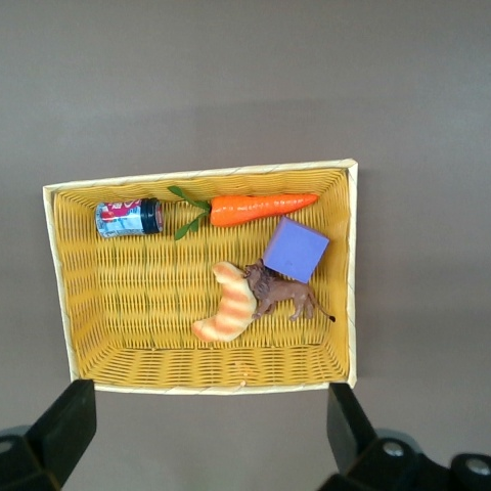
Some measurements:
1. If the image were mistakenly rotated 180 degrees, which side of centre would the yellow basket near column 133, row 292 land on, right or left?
right
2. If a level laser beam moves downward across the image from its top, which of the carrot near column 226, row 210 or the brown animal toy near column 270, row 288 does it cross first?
the carrot
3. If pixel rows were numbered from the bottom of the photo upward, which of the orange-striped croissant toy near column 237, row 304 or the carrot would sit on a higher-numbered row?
the carrot
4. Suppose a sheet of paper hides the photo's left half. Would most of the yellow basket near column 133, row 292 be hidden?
yes
